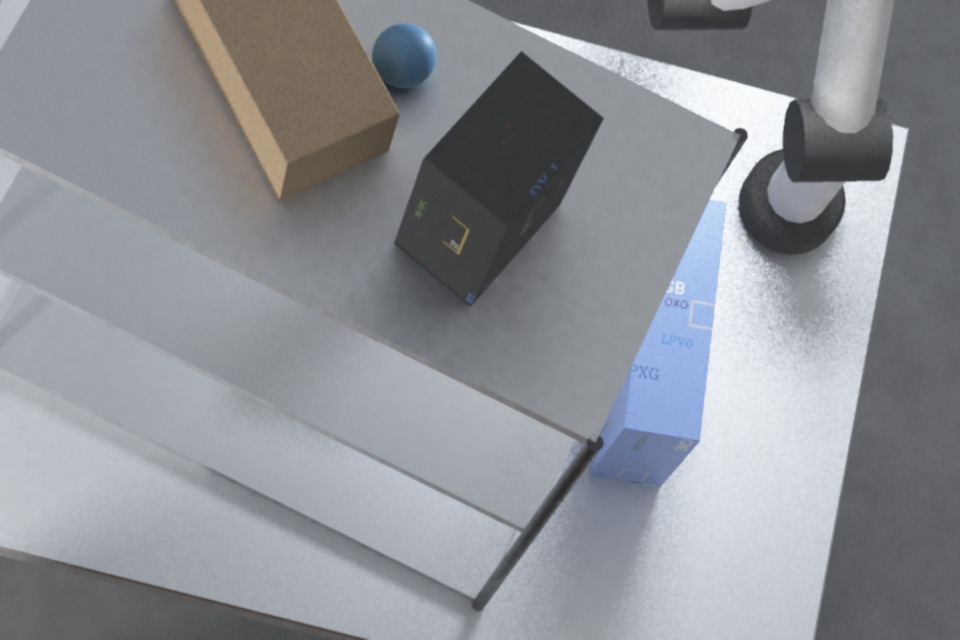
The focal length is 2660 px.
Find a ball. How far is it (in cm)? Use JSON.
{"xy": [404, 55], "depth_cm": 174.5}
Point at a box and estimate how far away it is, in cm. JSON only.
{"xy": [496, 178], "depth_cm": 160.2}
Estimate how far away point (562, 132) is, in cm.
161.7
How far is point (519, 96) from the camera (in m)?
1.620
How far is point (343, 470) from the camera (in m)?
2.235
